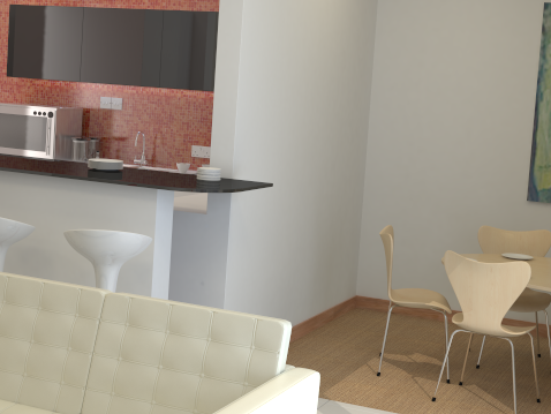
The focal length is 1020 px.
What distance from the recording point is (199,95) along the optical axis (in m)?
8.90

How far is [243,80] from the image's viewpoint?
606cm

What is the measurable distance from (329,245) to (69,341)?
3.86m

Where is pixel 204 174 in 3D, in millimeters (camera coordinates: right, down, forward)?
(-410, -187, 5889)

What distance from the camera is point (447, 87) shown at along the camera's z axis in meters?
8.01

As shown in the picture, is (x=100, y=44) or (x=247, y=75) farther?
(x=100, y=44)

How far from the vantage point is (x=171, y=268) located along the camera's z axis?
629 cm

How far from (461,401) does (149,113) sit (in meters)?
4.25

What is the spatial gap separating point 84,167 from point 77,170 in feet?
0.56

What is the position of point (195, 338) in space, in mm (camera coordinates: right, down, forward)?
(-304, 498, 3891)

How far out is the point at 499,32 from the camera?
7.82 m

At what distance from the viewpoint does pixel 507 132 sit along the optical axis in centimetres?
786

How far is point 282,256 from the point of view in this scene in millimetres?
6926

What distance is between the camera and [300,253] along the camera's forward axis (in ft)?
23.7

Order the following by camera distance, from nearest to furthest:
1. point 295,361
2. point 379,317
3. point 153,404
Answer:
point 153,404 → point 295,361 → point 379,317

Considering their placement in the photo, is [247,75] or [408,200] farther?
[408,200]

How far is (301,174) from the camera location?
7.07m

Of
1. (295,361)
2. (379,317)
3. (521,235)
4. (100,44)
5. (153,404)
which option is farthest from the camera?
(100,44)

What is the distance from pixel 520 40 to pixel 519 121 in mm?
614

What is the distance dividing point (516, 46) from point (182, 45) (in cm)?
273

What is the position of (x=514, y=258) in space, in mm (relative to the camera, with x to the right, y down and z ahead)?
(1605, 346, 6893)

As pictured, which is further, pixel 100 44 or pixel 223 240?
pixel 100 44

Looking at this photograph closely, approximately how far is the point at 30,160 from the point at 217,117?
1242mm
